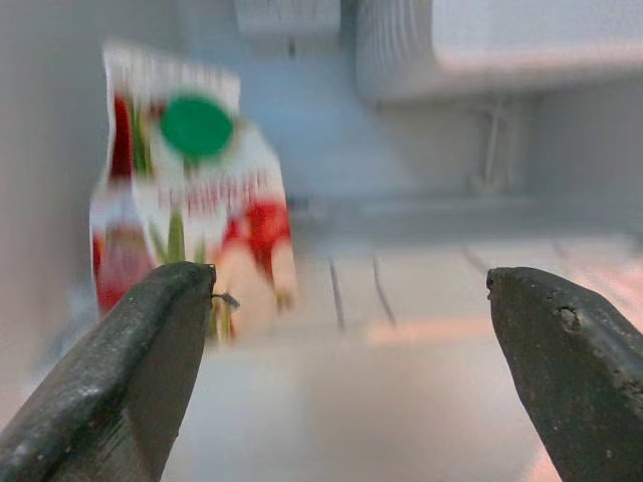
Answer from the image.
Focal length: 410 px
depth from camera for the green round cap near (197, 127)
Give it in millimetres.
165
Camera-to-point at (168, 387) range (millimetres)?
70
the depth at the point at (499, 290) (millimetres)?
94
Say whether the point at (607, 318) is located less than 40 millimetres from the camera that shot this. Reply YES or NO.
NO
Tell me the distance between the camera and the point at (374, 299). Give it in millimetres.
227
